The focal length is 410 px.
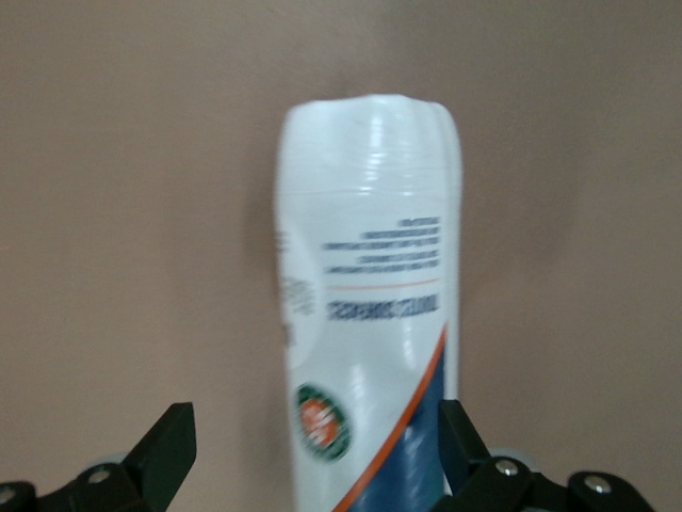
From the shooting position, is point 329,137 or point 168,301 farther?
point 168,301

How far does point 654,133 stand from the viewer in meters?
0.195

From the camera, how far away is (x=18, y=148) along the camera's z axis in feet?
0.743

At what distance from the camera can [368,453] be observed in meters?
0.152

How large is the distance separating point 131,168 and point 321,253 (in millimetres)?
139

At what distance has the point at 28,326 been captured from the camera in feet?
0.798

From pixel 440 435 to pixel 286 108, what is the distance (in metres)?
0.165

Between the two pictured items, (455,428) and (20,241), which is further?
(20,241)

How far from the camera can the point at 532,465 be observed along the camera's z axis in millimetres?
225

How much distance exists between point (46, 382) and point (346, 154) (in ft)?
0.781

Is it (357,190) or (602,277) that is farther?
(602,277)

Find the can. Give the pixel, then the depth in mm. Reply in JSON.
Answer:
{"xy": [368, 266], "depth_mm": 143}

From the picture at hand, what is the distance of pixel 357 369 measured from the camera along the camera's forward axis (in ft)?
0.490

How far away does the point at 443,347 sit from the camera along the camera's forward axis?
157 millimetres

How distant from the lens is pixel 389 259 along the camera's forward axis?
0.142m

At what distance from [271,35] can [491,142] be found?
0.122 m

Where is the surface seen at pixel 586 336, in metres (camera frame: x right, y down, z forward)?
(0.126, 0.041, 0.211)

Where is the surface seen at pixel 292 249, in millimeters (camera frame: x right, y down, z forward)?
(-19, -3, 153)
